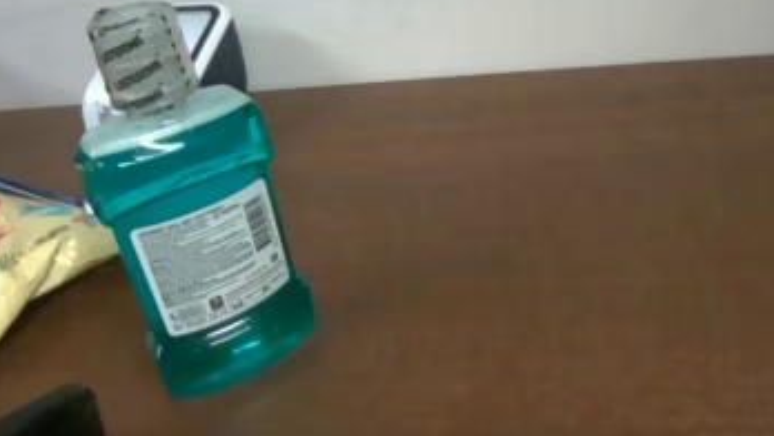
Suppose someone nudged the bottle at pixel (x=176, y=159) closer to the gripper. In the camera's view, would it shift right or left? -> right
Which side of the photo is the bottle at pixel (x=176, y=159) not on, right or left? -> right
